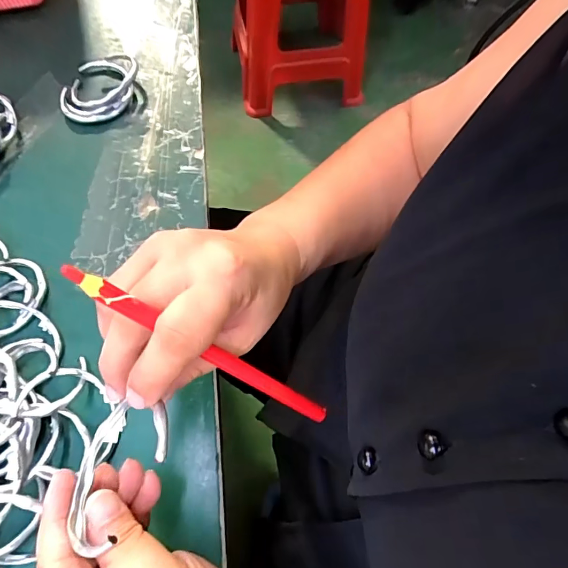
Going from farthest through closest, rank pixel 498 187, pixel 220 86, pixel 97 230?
pixel 220 86
pixel 97 230
pixel 498 187

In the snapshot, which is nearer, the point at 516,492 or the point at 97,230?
the point at 516,492

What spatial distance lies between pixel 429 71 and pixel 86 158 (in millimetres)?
1400

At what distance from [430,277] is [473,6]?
1891 mm

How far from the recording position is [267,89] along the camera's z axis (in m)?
1.29

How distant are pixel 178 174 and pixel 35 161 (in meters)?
0.12

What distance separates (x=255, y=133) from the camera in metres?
1.31

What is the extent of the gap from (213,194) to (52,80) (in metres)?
0.81

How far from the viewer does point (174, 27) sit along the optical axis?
0.43 meters

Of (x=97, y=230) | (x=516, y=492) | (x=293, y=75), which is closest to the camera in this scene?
(x=516, y=492)

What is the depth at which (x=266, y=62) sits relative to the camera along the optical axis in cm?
122.1

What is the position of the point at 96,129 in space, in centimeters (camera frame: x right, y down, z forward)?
(-16.7, -13.8, 37.6)

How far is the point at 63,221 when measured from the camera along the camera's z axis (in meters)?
0.34

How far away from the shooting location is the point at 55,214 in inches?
13.48

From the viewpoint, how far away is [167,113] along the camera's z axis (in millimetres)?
387

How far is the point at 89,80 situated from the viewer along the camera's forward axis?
0.40m

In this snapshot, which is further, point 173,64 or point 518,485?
point 173,64

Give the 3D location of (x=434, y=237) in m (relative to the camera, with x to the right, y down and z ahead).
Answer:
(0.074, -0.023, 0.207)

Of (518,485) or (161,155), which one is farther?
(161,155)

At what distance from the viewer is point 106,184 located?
354mm

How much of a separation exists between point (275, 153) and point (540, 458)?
120.1 cm

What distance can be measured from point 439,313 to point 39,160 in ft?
1.15

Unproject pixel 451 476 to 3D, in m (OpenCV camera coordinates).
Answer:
(0.062, 0.072, 0.157)
